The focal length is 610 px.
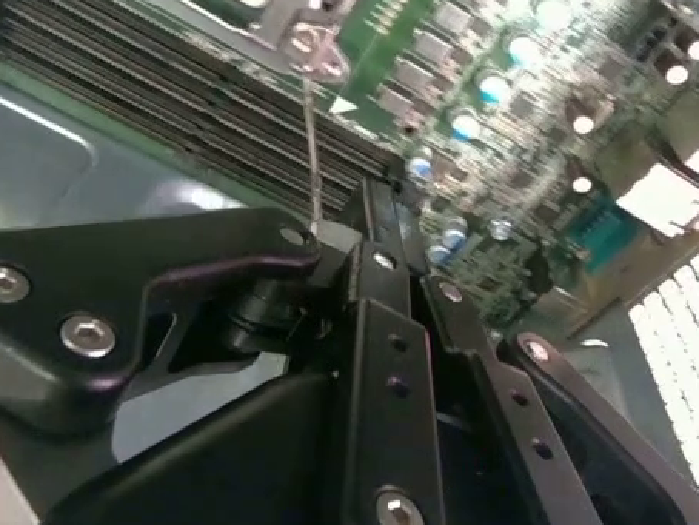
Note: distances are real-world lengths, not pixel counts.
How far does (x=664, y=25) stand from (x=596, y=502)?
13.8 cm

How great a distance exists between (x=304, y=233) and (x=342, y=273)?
0.011m

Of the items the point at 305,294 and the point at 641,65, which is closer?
the point at 305,294

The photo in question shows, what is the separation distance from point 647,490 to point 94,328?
0.282 ft

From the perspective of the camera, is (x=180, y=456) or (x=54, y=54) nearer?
(x=180, y=456)

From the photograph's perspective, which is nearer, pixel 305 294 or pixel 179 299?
pixel 179 299

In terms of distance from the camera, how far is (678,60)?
0.174m

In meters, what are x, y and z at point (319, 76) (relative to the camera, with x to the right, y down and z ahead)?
(-0.010, -0.061, 0.196)

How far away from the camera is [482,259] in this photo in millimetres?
240

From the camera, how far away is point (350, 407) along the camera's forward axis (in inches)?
3.06

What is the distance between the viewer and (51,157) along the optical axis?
8.23 inches

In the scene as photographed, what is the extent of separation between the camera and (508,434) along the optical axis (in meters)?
0.087

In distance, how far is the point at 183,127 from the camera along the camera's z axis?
21.1 cm

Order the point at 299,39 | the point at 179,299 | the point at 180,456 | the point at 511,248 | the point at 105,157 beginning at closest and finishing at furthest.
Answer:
the point at 180,456 < the point at 179,299 < the point at 299,39 < the point at 105,157 < the point at 511,248

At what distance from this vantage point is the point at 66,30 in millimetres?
191

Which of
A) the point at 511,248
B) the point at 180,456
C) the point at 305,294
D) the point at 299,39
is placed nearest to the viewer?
the point at 180,456

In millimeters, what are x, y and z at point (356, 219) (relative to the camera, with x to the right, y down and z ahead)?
(2, -10, 146)

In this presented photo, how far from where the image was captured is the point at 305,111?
20.4 cm

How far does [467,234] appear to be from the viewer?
0.233 meters

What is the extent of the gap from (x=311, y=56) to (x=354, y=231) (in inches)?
3.16

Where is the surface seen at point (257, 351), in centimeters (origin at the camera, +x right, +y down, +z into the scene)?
(-1.7, 1.6, 11.2)

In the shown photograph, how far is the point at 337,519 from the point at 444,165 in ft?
0.536

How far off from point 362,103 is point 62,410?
156 millimetres
